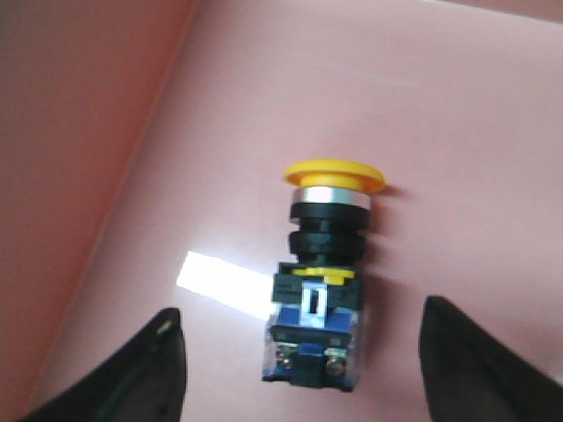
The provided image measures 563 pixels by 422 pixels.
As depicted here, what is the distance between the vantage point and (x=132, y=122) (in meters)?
0.220

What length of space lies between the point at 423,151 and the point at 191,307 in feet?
0.373

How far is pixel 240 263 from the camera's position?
0.694 ft

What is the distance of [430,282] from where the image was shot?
0.647ft

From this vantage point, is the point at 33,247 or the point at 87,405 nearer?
the point at 87,405

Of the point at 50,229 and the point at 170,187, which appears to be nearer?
the point at 50,229

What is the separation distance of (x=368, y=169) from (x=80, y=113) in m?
0.106

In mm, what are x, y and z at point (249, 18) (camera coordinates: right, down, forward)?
(-15, -88, 235)

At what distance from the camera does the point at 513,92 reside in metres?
0.207

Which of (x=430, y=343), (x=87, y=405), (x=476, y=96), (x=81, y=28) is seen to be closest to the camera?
(x=87, y=405)

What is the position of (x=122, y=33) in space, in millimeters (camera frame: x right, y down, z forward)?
(-61, -68, 199)

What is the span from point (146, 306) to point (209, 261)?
3.1 centimetres

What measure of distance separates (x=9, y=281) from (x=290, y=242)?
0.098 m

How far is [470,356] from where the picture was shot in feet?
0.285

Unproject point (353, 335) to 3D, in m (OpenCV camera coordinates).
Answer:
(0.023, 0.041, 0.168)

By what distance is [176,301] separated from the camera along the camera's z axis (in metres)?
0.212

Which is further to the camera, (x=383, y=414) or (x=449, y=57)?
(x=449, y=57)

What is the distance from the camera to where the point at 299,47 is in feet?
0.746

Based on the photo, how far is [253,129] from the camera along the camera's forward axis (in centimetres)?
22.3

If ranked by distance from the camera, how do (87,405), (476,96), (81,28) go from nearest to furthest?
(87,405) → (81,28) → (476,96)

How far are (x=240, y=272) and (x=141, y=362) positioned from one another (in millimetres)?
122

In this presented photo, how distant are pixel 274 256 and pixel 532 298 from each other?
99 millimetres

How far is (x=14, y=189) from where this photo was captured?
17.3cm
